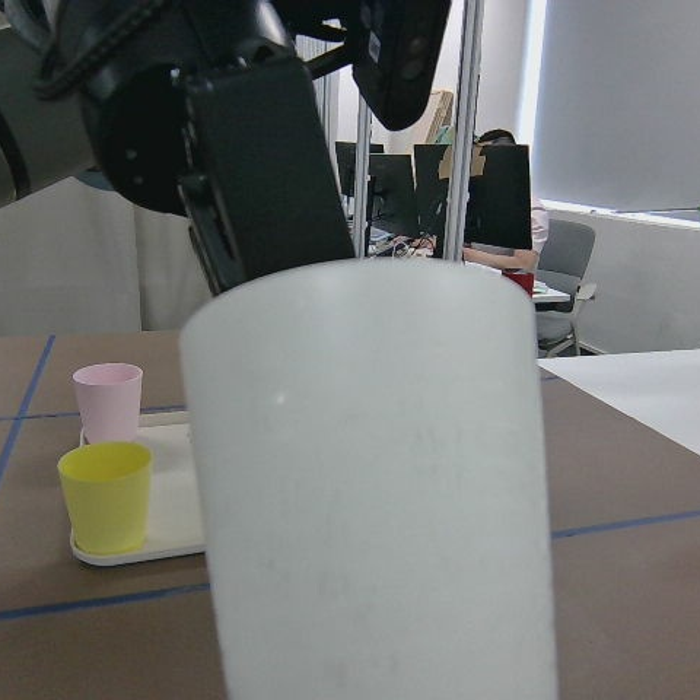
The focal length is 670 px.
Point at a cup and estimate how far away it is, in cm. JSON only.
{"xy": [107, 474], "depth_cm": 60.9}
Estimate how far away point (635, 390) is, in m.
1.359
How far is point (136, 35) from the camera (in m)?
0.189
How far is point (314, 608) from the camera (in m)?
0.128
